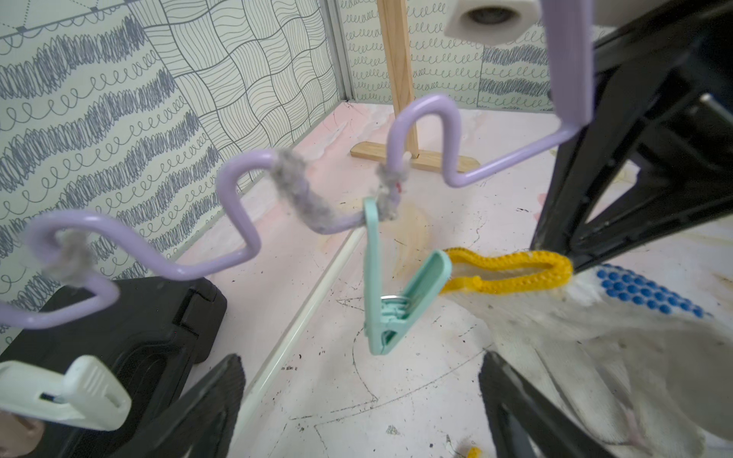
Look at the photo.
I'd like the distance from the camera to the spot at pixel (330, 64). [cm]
65.0
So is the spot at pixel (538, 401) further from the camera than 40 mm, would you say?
yes
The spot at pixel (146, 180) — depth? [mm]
364
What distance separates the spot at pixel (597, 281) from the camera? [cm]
11.3
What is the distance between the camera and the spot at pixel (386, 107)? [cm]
58.8
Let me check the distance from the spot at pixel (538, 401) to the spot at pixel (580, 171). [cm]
8.5
